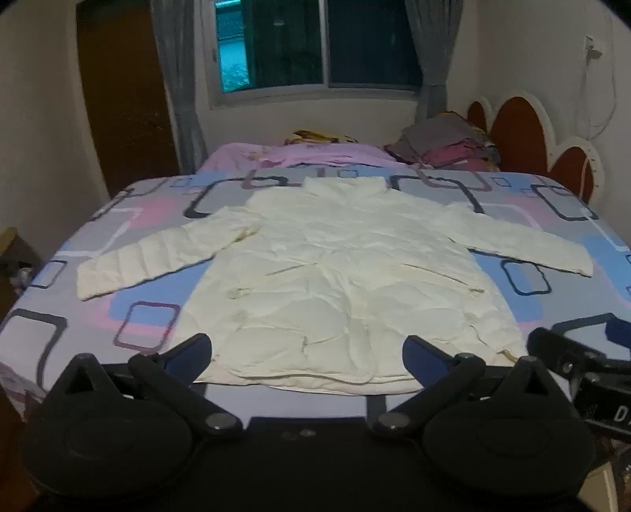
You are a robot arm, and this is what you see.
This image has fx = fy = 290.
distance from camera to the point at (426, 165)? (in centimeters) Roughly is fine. 157 centimeters
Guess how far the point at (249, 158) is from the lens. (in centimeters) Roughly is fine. 135 centimeters
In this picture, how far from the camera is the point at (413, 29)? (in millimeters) 1513 millimeters
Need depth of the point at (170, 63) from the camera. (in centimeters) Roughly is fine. 151 centimeters
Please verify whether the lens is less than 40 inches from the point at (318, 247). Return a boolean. True
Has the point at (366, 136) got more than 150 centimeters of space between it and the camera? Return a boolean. True
